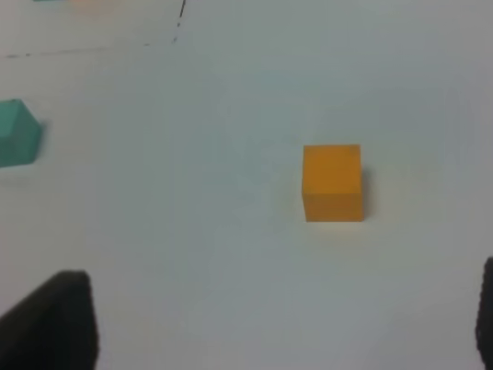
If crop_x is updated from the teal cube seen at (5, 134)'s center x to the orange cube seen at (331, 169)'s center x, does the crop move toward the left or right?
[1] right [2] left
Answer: [1]
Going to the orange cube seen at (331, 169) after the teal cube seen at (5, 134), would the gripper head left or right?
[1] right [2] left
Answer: [1]
